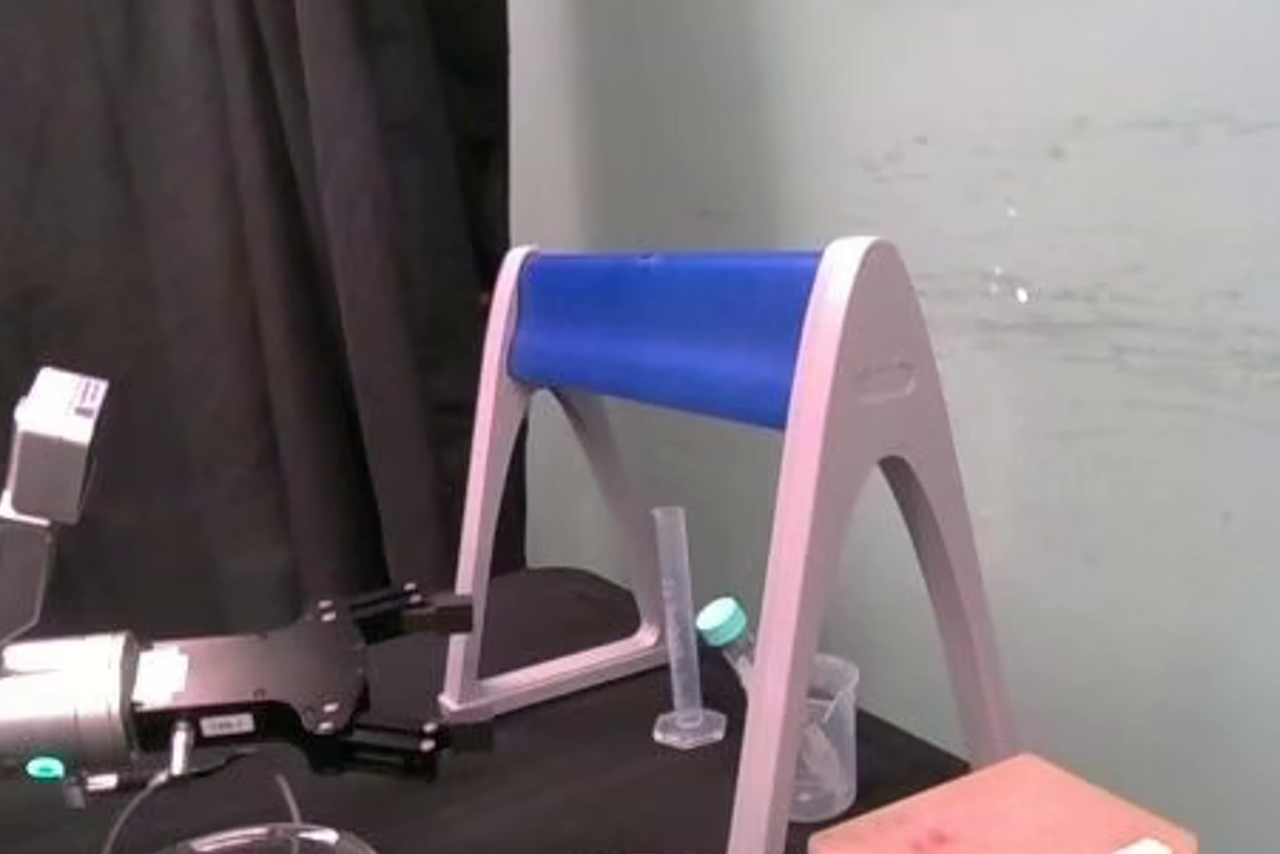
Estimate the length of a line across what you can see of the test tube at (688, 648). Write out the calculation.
Real size ~ 11.7 cm
Edges: (687, 539), (690, 746)
Size in pixels = sqrt((690 - 687)**2 + (746 - 539)**2) = 207 px
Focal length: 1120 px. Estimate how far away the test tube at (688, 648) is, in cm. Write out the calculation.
Depth = focal length * real size / size in pixels = 1120 * 11.7 / 207 = 63.3 cm
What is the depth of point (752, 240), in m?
1.066
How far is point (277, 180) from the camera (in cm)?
108.1
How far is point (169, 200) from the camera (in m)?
1.177
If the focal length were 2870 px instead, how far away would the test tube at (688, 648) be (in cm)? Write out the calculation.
Depth = focal length * real size / size in pixels = 2870 * 11.7 / 207 = 162.2 cm
